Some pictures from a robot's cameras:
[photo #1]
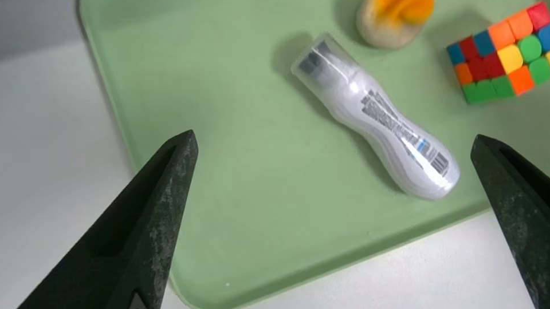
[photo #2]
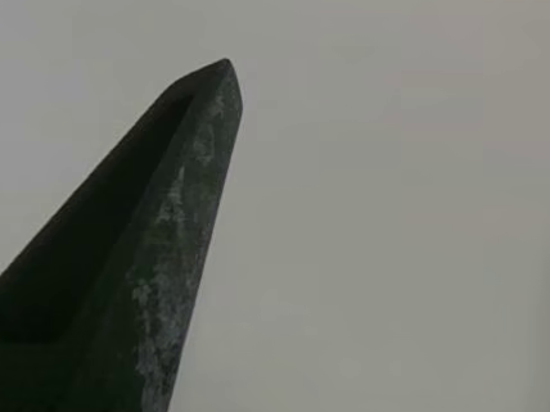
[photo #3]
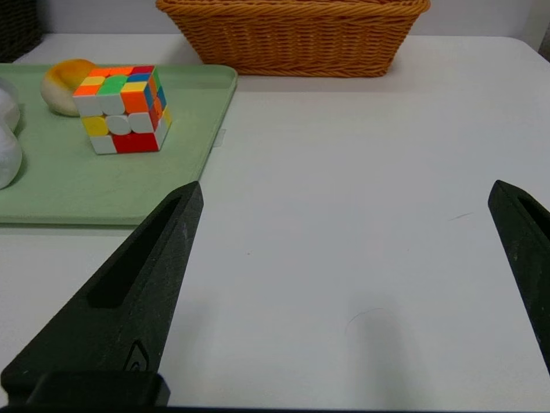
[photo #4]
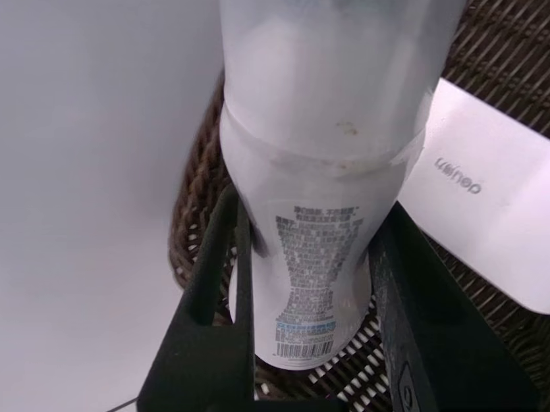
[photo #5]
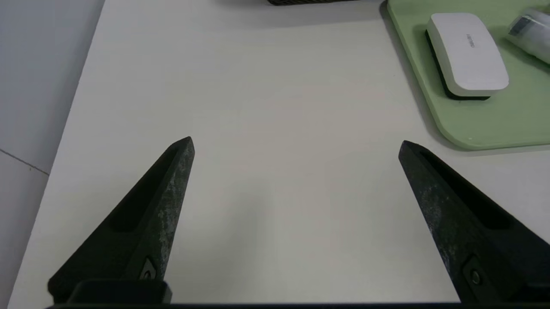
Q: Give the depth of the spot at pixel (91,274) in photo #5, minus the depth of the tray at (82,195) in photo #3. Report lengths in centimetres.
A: -24.2
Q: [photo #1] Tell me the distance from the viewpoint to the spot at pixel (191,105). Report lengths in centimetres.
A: 28.7
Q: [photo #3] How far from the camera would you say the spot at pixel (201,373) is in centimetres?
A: 19.3
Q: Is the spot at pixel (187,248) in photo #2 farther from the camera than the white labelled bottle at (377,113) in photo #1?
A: No.
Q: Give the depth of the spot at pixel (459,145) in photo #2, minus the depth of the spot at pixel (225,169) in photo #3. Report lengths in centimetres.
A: -10.5
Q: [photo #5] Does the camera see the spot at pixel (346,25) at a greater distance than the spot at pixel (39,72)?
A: Yes.
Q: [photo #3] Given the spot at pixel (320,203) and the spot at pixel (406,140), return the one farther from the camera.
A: spot at pixel (406,140)
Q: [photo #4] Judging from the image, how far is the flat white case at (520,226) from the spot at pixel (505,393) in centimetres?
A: 10.7
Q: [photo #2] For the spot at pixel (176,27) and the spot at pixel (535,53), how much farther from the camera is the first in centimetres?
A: 5.1
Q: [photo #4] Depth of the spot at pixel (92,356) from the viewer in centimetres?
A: 30.3
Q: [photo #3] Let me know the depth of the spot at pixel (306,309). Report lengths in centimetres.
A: 21.5
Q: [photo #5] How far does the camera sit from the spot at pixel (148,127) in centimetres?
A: 31.5
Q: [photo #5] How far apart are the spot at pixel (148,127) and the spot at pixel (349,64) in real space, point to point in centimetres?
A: 25.4
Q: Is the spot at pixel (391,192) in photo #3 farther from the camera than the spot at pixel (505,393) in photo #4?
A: Yes.
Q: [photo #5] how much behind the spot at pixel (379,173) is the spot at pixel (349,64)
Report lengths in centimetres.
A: 6.9
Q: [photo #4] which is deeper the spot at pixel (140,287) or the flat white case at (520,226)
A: spot at pixel (140,287)
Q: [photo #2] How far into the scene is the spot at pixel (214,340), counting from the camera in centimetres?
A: 20.7
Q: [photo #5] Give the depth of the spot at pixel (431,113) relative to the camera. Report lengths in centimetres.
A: 31.0
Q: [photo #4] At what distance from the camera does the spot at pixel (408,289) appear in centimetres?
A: 11.5
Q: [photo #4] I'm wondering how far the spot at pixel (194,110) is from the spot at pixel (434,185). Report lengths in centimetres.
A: 11.9
